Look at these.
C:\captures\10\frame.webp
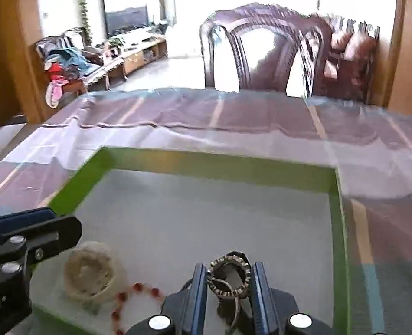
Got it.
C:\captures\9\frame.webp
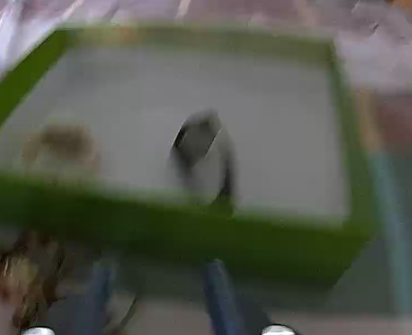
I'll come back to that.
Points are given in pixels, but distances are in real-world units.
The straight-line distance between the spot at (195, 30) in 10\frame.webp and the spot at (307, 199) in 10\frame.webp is 196.1 in.
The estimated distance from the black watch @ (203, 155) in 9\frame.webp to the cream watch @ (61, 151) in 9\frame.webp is 4.5 in.
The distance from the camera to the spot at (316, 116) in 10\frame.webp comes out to 20.1 in.
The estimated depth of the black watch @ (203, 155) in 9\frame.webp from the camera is 10.8 in.
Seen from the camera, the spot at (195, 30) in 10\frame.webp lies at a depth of 177.5 in.
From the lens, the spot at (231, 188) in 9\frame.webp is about 10.0 in away.
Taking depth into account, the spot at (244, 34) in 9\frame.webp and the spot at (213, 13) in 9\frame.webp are 9.0 in apart.
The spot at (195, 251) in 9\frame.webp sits 7.5 in from the camera.
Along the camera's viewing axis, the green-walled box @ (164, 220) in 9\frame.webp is 6.8 in out.
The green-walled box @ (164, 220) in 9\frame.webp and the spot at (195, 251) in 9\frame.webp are 1.2 in apart.
